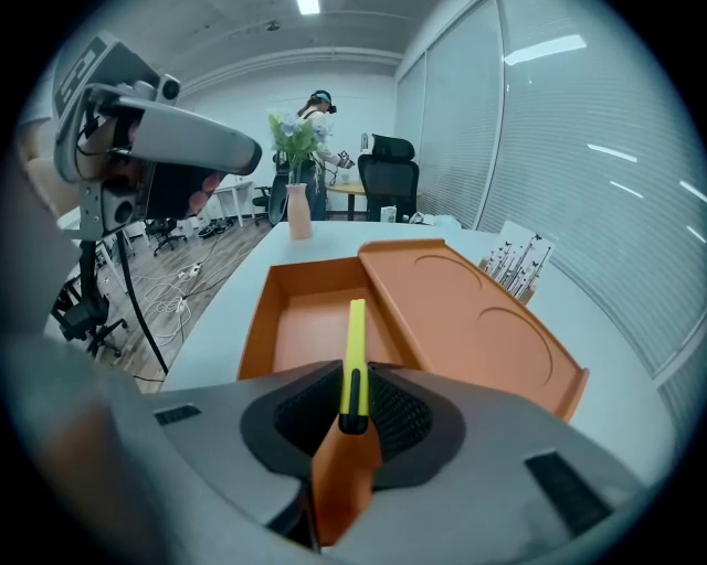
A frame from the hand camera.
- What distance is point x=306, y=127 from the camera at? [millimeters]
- Estimated at 269 millimeters.
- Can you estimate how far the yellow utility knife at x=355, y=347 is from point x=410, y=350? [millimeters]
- About 41 millimeters.
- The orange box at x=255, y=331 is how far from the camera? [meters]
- That's 0.129 meters.
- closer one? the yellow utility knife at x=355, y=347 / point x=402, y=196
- Going with the yellow utility knife at x=355, y=347.
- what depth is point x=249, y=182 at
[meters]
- The depth is 2.699 meters.
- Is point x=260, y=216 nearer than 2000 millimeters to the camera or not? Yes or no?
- No.
